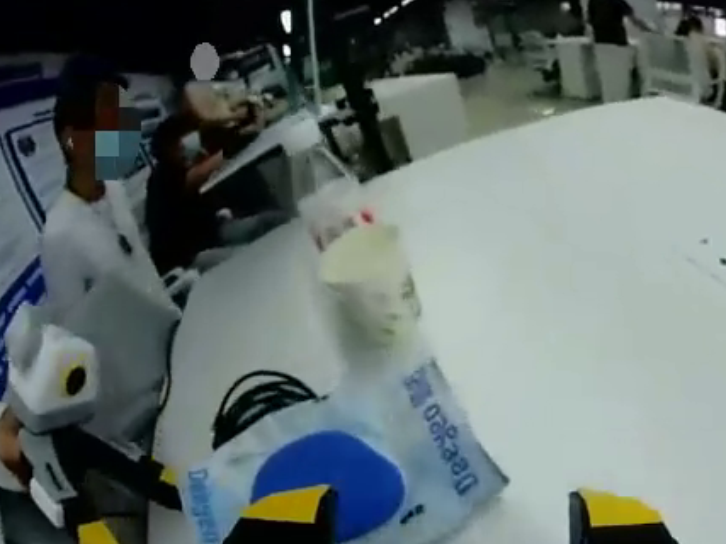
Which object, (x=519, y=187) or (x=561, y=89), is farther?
(x=561, y=89)

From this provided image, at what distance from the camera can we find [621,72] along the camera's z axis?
7.558ft

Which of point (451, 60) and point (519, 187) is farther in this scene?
point (451, 60)

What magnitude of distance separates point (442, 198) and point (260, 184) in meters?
1.71

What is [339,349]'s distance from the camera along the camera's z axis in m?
0.32

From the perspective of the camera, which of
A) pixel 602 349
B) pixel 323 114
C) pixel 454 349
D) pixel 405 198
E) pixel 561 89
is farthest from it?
pixel 561 89

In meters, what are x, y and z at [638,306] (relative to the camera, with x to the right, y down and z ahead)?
(0.207, 0.021, 0.215)

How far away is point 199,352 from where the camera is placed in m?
0.43

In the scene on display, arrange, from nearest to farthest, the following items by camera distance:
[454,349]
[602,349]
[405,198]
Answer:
[602,349] → [454,349] → [405,198]

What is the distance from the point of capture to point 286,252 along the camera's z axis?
1.781 feet

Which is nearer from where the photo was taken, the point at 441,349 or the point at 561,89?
the point at 441,349

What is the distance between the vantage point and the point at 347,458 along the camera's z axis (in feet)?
0.66

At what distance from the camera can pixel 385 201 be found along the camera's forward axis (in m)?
0.54

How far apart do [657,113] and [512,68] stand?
435.4 centimetres

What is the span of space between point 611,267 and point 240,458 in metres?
0.34

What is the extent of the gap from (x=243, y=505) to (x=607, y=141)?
2.189ft

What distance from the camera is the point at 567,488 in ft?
0.48

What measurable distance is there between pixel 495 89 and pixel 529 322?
4830mm

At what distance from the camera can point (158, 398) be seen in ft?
1.29

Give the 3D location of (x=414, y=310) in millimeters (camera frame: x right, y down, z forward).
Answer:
(40, 30, 280)

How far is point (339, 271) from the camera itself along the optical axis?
258mm

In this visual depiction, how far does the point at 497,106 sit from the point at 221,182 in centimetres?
403.2

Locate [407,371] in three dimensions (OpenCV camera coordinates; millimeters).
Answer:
(30, 69, 240)
